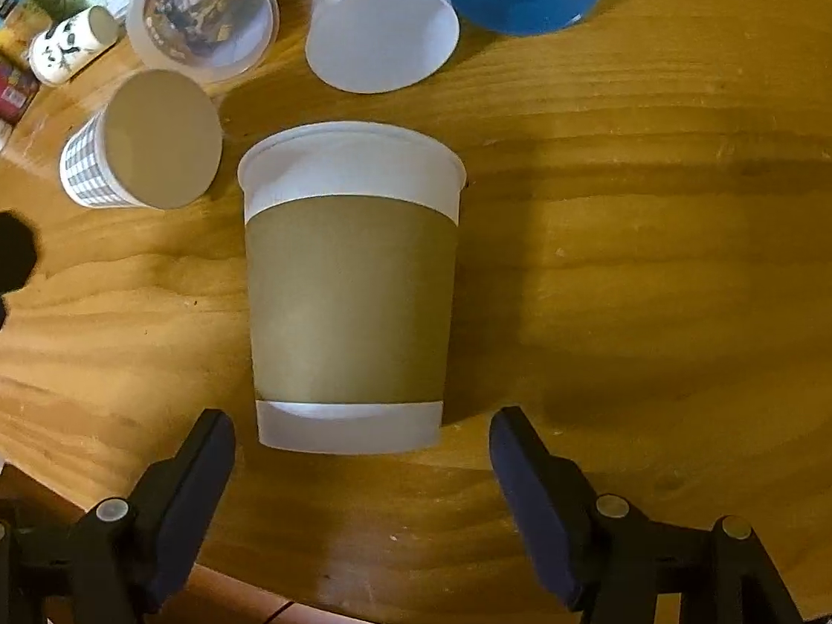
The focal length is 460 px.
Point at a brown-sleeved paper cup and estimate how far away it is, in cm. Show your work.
Location: (350, 208)
Edge pixels: (351, 122), (351, 453)
Apparent size = 453 - 122 = 331 px
Physical size: about 8.4 cm
Depth = focal length * physical size / apparent size = 460 * 8.4 / 331 = 11.7 cm
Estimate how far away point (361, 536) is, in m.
0.14
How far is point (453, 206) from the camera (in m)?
0.13
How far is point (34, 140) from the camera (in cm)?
39.1
